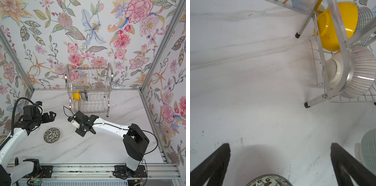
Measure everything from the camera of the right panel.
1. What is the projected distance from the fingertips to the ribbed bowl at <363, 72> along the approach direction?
12.7 centimetres.
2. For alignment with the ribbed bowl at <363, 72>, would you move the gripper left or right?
Right.
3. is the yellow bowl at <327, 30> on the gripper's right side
Yes.
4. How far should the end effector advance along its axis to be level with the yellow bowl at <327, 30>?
22.2 centimetres.
